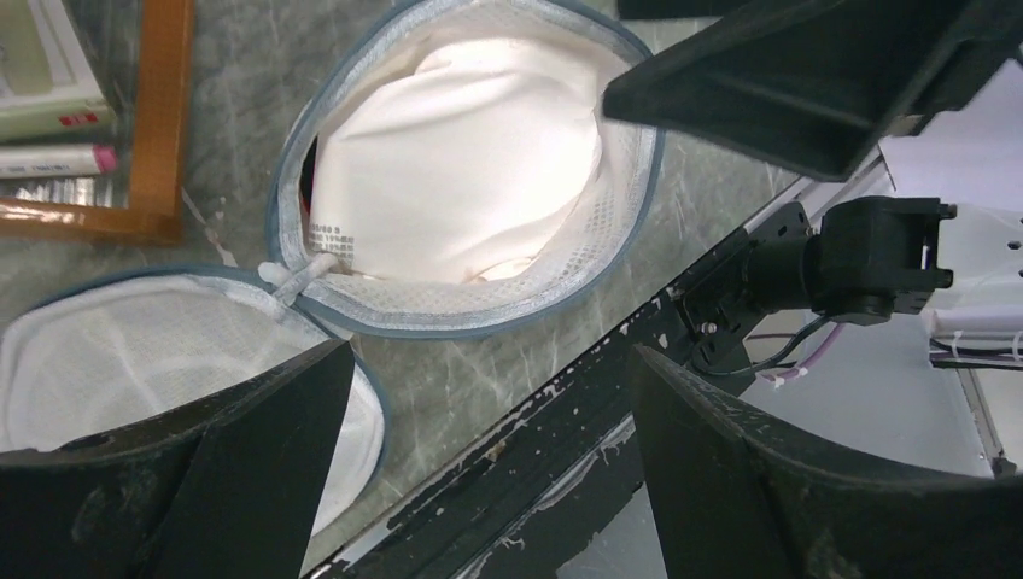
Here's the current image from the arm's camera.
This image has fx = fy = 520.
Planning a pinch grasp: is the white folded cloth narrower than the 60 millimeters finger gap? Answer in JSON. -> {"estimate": false}
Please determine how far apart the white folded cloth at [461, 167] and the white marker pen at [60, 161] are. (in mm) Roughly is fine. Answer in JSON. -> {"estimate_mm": 176}
